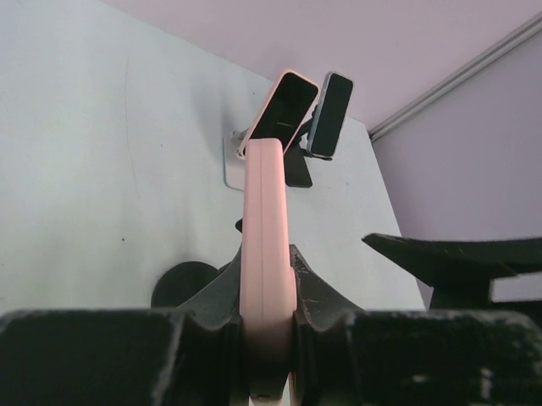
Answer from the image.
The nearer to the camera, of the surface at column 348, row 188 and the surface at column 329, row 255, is the surface at column 329, row 255.
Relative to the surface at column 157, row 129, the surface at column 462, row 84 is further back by 334 millimetres.
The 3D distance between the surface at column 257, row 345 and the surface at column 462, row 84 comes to 972 millimetres.
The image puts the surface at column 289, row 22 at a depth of 631 millimetres.
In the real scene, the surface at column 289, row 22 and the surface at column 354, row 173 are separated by 375 millimetres, point to point.
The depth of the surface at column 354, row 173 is 823 millimetres.
